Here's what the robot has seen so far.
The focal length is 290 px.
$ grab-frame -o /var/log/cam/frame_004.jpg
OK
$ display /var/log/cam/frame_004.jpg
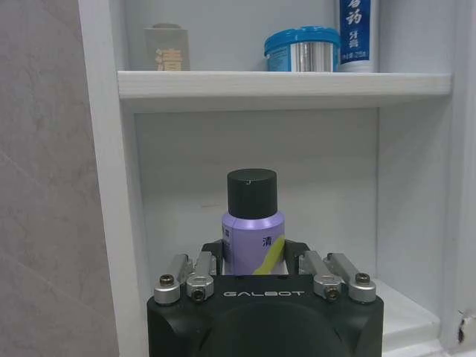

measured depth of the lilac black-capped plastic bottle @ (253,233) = 18.2 centimeters.
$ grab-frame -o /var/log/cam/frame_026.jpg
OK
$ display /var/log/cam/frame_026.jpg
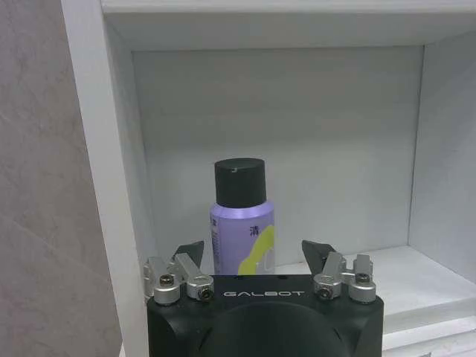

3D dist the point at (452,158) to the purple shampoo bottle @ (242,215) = 20.3 centimeters.
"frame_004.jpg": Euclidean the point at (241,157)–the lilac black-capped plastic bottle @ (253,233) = 13.2 centimeters.
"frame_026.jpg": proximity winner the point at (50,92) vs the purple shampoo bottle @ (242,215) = The purple shampoo bottle @ (242,215).
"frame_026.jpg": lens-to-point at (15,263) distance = 26.4 centimeters.
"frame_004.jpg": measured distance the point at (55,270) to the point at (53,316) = 4.8 centimeters.
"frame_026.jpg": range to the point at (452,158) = 25.8 centimeters.
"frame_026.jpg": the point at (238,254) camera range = 19.0 centimeters.
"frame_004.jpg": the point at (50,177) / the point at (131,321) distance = 17.0 centimeters.
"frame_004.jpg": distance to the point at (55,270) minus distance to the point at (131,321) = 9.0 centimeters.
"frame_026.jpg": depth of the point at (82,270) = 27.3 centimeters.
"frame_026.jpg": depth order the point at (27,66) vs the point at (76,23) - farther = The point at (27,66).
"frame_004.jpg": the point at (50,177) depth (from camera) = 28.1 centimeters.
